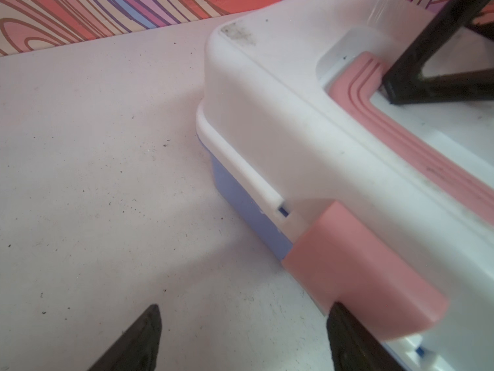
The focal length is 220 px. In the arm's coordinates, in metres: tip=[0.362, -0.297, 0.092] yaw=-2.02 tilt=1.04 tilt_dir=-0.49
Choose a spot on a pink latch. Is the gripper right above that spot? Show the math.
Pink latch: at (362, 269)
Where the gripper would land: (233, 330)
Error right in the picture ≈ 0.040 m
Error up in the picture ≈ 0.013 m
Picture right, in the arm's axes = (cos(yaw), sin(yaw)) = (cos(-2.02), sin(-2.02)) = (-0.434, -0.901)
Picture up, in the arm's axes = (-sin(yaw), cos(yaw)) = (0.901, -0.434)
Move = error right · picture right + error up · picture up = 0.040 · (-0.434, -0.901) + 0.013 · (0.901, -0.434) = (-0.006, -0.042) m
Target = tip + move = (0.362, -0.297) + (-0.006, -0.042) = (0.356, -0.339) m
Length of the move = √((-0.006)² + (-0.042)²) = 0.042 m
Lined up (within 0.02 m)? 0.042 ≥ 0.02, so no
